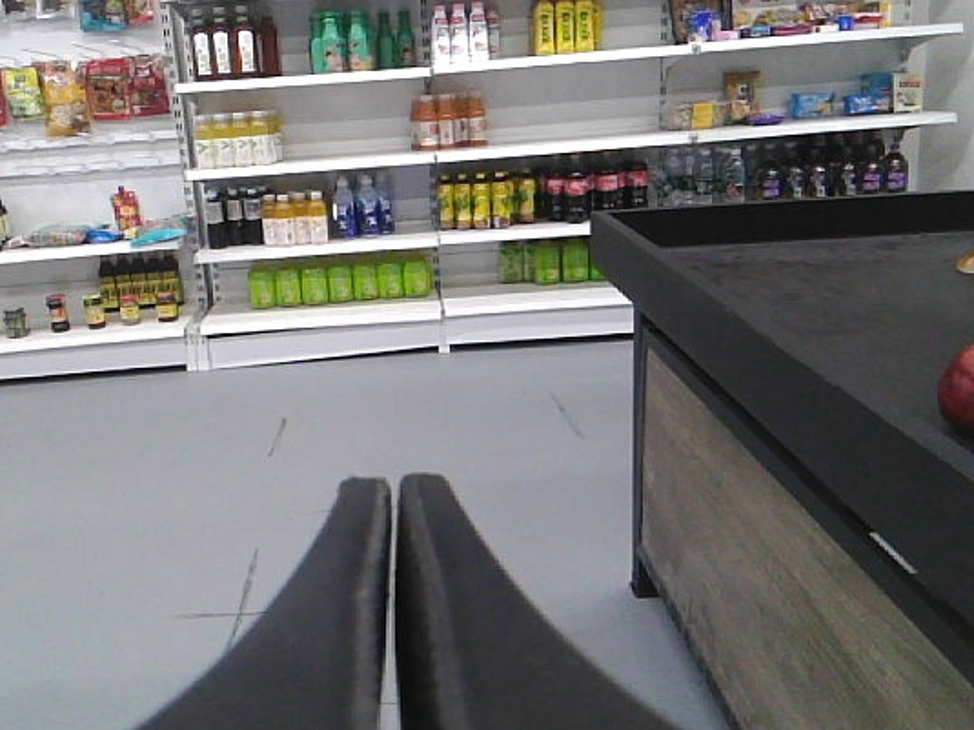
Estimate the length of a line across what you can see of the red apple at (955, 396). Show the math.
Real size ~ 6.6 cm
Endpoints: (955, 355), (955, 428)
Size in pixels = 428 - 355 = 73 px
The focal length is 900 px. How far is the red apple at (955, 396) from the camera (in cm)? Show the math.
Distance from the camera = focal length * real size / size in pixels = 900 * 6.6 / 73 = 81.4 cm
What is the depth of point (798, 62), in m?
3.308
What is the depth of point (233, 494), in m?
2.258
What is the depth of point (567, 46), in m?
3.108
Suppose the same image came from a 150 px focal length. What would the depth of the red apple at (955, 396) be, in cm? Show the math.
Distance from the camera = focal length * real size / size in pixels = 150 * 6.6 / 73 = 13.6 cm
